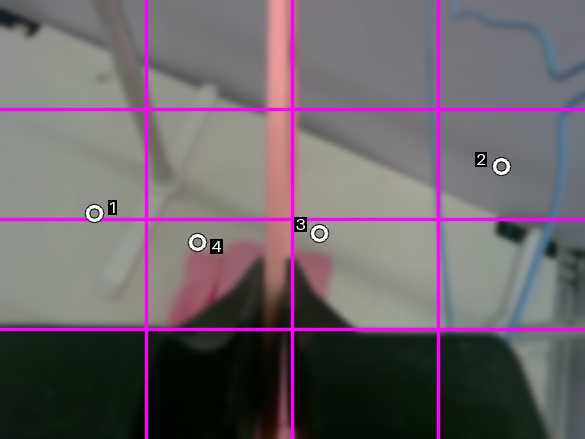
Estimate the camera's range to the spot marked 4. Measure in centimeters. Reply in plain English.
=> In camera coordinates, the spot marked 4 has a depth of 52.8 centimeters.
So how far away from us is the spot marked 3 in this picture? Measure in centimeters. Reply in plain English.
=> Judging by eye, the spot marked 3 is 55.6 centimeters from the camera.
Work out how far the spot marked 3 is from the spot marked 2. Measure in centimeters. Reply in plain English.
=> The vector from the spot marked 3 to the spot marked 2 has a length of 28.9 centimeters.
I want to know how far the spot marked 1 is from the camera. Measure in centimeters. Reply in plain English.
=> The distance between the lens and the spot marked 1 is 52.4 centimeters.
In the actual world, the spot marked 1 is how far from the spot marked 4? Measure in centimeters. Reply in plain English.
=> The vector from the spot marked 1 to the spot marked 4 has a length of 15.8 centimeters.
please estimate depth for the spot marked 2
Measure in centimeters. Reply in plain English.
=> The camera depth at the spot marked 2 is 52.8 centimeters.
